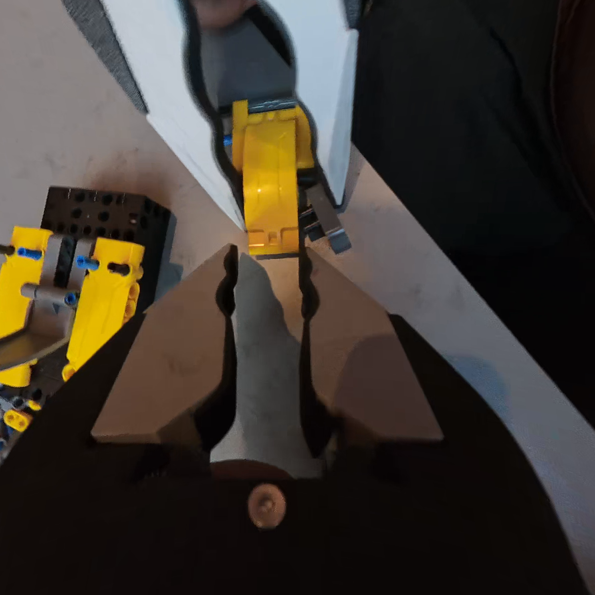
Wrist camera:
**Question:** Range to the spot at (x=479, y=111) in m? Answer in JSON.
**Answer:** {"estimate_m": 0.235}

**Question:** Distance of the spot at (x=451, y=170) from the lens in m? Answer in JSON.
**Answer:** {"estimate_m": 0.251}

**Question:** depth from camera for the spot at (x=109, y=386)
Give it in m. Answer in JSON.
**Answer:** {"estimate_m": 0.070}

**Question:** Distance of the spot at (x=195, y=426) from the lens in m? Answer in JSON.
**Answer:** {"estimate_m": 0.067}

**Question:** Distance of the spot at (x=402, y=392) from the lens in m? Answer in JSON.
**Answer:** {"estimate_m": 0.075}

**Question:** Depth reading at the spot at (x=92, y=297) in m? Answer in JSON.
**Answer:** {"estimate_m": 0.135}

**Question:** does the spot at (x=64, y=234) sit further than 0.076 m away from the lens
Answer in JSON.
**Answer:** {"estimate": true}

